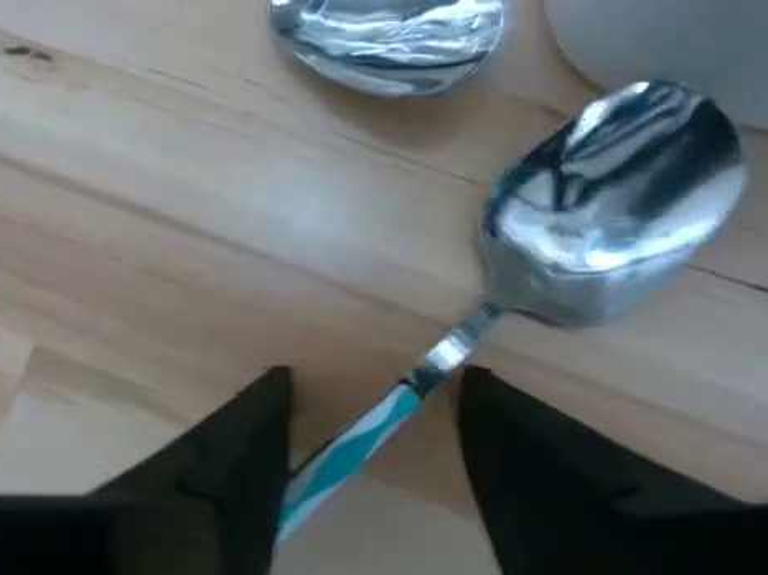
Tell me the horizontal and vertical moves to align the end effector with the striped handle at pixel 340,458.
0.9 cm to the left, 0.8 cm down
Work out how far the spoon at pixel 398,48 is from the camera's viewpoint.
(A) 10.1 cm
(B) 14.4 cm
(A)
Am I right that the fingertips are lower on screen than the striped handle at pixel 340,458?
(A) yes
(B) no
(B)
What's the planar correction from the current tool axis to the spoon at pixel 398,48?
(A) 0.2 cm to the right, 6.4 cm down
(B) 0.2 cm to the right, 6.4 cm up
(B)
